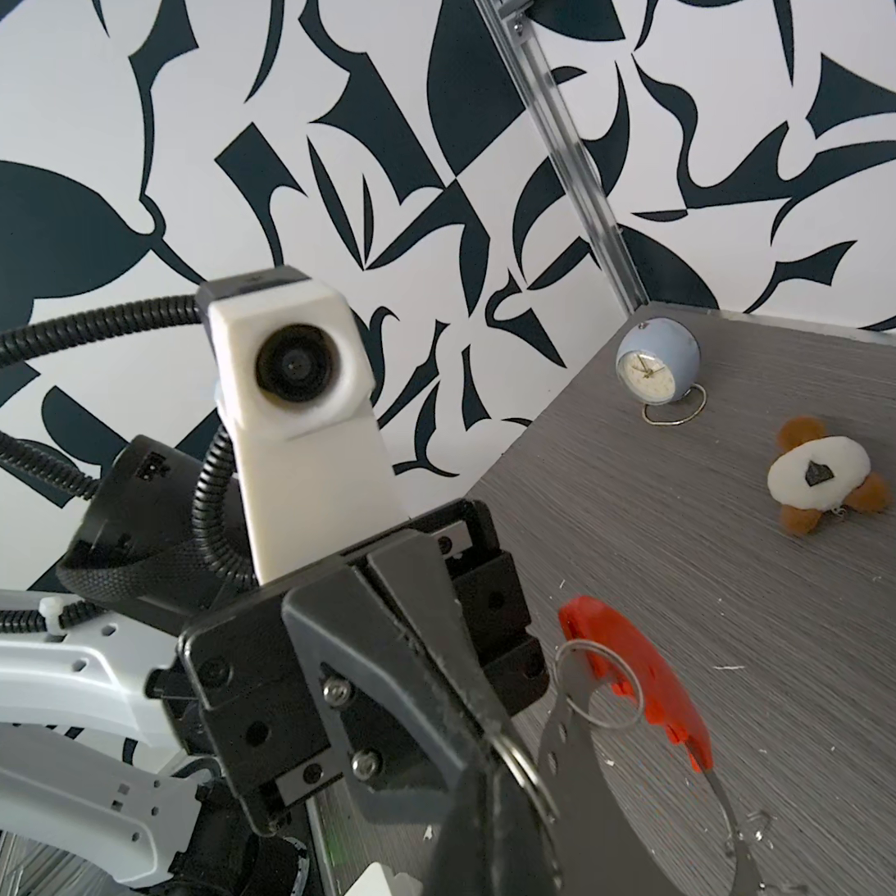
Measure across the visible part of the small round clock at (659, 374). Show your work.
Actual size: about 8.4 cm
Endpoints: (631, 391), (699, 350)
Size in pixels = sqrt((699 - 631)^2 + (391 - 350)^2) = 79 px
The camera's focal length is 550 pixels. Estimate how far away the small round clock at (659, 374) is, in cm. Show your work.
Distance from the camera = focal length * actual size / size in pixels = 550 * 8.4 / 79 = 58.5 cm
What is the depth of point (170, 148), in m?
0.565
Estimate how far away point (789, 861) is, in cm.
33.8
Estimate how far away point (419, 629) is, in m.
0.130
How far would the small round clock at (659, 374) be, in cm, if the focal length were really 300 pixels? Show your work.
Distance from the camera = focal length * actual size / size in pixels = 300 * 8.4 / 79 = 31.9 cm
